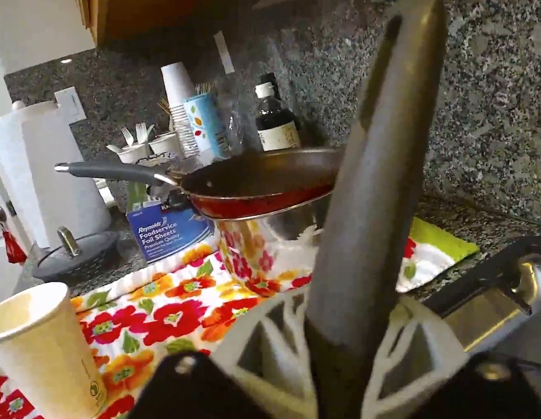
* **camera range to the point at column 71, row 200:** 32.9 in
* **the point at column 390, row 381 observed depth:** 3.2 in
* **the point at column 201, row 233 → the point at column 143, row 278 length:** 4.0 in
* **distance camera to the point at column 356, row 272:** 3.6 in
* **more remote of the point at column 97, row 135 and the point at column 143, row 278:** the point at column 97, row 135
